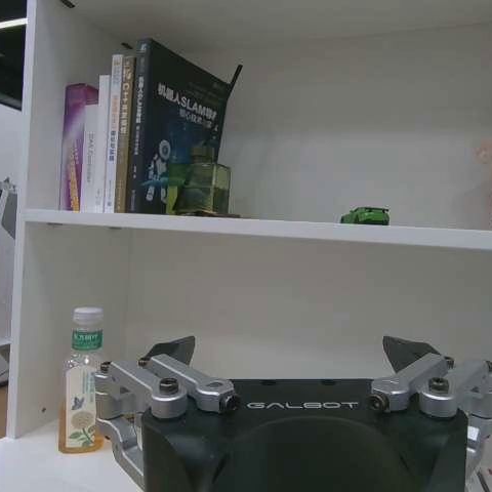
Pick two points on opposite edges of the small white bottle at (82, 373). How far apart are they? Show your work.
Physical size: about 20.5 cm
Edges: (80, 452), (84, 308)
Size in the image = sqrt((84 - 80)^2 + (452 - 308)^2) = 144 px
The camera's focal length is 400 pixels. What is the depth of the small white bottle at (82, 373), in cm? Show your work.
Depth = focal length * physical size / size in the image = 400 * 20.5 / 144 = 56.9 cm
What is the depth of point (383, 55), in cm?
64.6
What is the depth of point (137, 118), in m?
0.584
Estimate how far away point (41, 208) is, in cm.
61.4
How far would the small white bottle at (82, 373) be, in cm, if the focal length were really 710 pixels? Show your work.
Depth = focal length * physical size / size in the image = 710 * 20.5 / 144 = 101.1 cm
